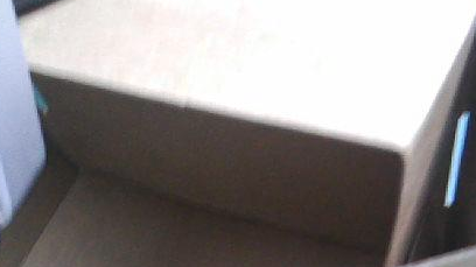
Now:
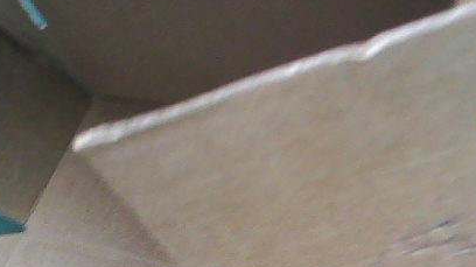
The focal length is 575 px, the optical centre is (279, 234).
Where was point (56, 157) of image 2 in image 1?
[42, 225]
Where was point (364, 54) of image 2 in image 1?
moved
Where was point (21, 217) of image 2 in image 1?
out of view
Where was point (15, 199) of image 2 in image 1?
[3, 261]
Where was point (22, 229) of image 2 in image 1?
out of view
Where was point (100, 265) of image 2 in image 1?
out of view
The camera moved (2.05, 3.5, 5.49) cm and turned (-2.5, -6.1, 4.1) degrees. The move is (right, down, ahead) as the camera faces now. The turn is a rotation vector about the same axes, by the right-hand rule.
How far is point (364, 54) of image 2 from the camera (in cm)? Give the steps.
In image 1: it moved, so can't triangulate
Estimated depth ≈ 9.4 cm
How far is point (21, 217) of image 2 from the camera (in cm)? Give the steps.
In image 1: out of view, so can't triangulate
Estimated depth ≈ 36.9 cm
